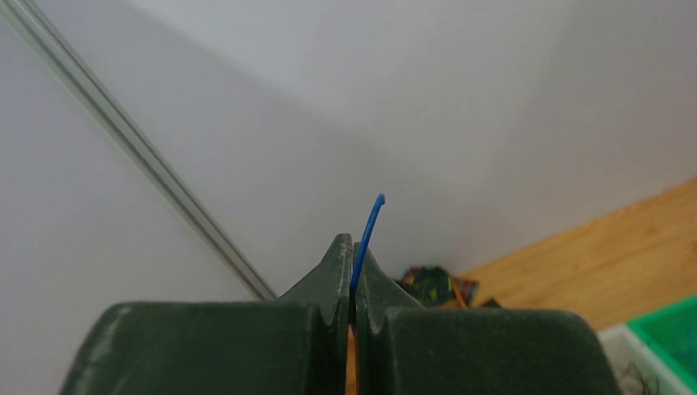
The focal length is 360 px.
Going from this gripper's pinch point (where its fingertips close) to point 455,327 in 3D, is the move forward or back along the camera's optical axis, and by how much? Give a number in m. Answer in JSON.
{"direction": "back", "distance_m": 0.116}

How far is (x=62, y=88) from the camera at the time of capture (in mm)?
506

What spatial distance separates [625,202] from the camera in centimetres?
71.0

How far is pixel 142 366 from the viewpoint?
0.101ft

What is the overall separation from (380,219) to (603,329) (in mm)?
407

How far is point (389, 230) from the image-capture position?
709 mm

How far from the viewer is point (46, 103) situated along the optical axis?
1.677ft

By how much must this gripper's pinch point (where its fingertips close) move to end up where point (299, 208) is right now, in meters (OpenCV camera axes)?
(-0.103, -0.005, 0.523)

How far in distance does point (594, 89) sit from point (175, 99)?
69.1 cm

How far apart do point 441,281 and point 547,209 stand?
0.26m

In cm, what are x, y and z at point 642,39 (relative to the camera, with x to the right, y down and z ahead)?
(45.8, -25.8, 55.9)

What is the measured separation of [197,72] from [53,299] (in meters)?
0.56

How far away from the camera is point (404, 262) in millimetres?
754

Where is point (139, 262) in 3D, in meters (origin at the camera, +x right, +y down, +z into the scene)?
(-0.410, 0.117, 0.670)

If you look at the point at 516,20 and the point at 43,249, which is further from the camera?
the point at 43,249

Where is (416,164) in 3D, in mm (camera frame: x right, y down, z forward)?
(111, -65, 643)

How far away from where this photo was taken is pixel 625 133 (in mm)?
637

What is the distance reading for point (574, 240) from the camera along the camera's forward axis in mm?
704

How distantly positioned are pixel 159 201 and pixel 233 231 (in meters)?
0.14

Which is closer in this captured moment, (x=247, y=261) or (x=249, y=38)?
(x=249, y=38)

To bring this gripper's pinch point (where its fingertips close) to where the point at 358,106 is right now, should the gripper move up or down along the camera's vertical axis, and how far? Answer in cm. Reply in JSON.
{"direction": "up", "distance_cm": 17.4}

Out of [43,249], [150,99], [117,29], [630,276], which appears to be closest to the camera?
[117,29]

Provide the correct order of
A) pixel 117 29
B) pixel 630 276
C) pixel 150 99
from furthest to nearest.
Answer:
pixel 630 276 > pixel 150 99 > pixel 117 29

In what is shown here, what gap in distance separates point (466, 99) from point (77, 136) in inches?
24.37

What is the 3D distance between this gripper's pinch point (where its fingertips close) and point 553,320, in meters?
0.12

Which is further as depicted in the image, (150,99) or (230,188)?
(230,188)

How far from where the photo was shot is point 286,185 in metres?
0.65
